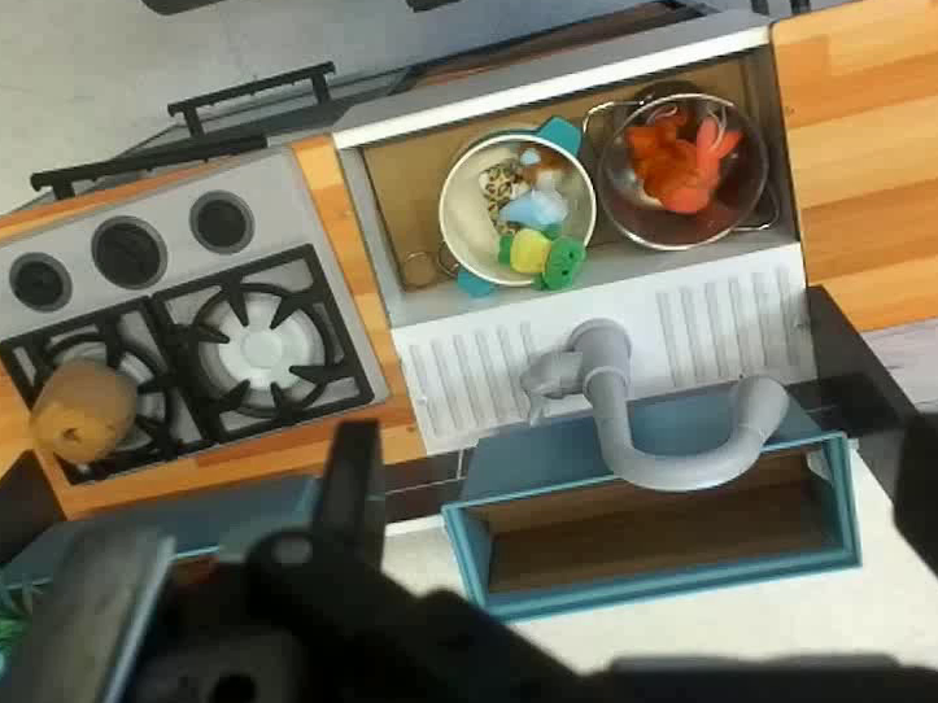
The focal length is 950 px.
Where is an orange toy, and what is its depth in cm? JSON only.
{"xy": [676, 165], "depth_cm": 75.5}
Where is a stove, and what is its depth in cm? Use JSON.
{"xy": [180, 288], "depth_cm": 75.7}
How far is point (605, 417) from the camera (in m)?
0.675
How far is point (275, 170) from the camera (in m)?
0.712
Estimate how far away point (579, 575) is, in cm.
72.3
